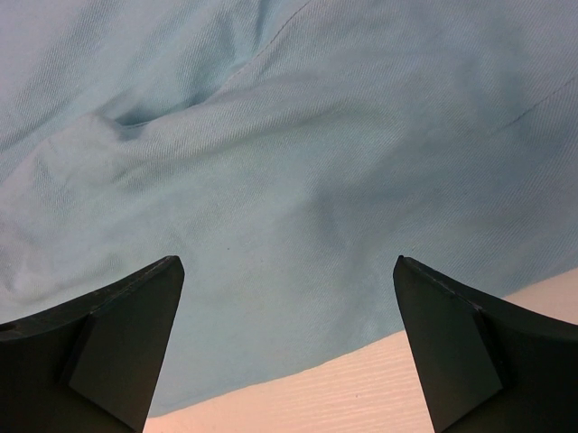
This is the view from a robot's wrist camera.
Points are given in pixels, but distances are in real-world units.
### So how far is the spot at pixel (x=519, y=69) from the spot at pixel (x=144, y=139)? No need to be exact.
0.23 m.

### I want to know how far the spot at pixel (x=561, y=209) is from the camera. No need to be exact.
0.20 m.

### Farther one, the spot at pixel (x=214, y=394) or the spot at pixel (x=537, y=419)?
The spot at pixel (x=214, y=394).

### Give me the depth of the spot at pixel (x=520, y=289). No need to be exact.
0.21 m.

### From the camera, how far is the spot at pixel (x=144, y=139)? No need to be exact.
0.25 m.

### For the log: distance between the spot at pixel (x=520, y=289) and the spot at pixel (x=214, y=394)? No need to be exact.
0.25 m.

### Could you estimate how far the spot at pixel (x=519, y=69) is from the camera? No need to be exact.
0.19 m.

